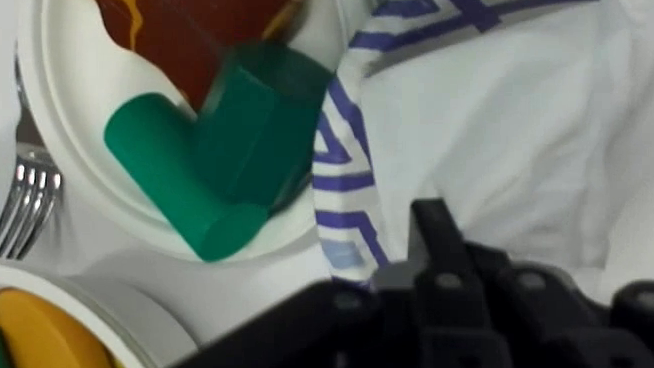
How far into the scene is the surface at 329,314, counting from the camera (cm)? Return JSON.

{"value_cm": 11.6}

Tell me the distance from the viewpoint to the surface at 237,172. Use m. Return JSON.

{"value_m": 0.227}

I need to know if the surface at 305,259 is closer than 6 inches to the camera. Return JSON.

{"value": false}

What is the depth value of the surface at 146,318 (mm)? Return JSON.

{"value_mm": 272}

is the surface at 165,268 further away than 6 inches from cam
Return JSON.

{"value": true}

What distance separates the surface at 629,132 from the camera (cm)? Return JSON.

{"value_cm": 18.5}

